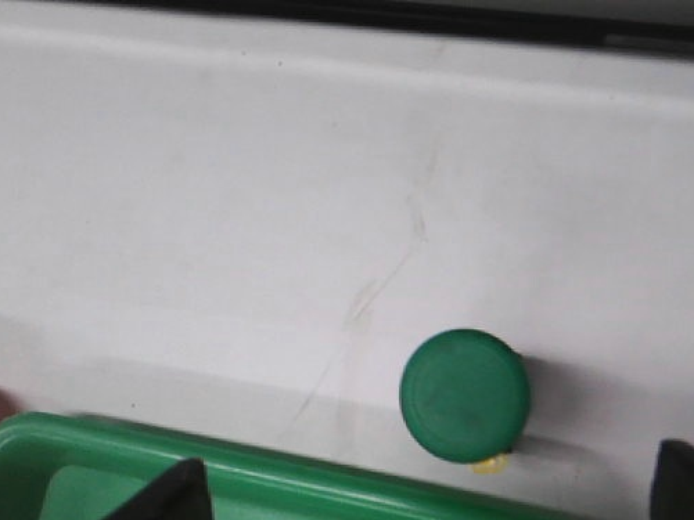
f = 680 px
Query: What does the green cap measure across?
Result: Approximately 38 mm.
